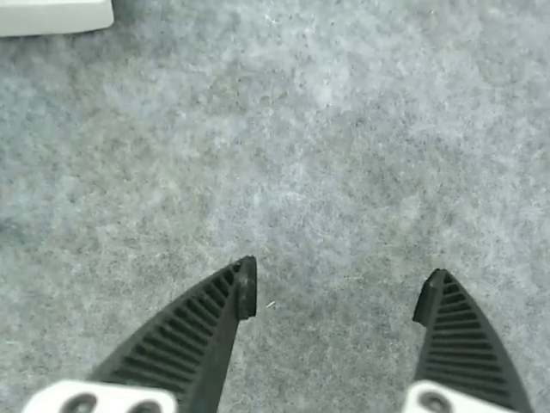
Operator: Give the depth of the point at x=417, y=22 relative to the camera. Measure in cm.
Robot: 18.6 cm
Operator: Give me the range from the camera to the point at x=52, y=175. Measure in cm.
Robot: 14.6 cm
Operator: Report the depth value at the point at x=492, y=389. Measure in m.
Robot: 0.077 m
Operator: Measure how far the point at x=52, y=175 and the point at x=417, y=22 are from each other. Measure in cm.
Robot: 17.4 cm
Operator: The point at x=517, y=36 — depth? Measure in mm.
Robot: 198 mm
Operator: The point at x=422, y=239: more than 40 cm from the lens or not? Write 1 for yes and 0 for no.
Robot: 0
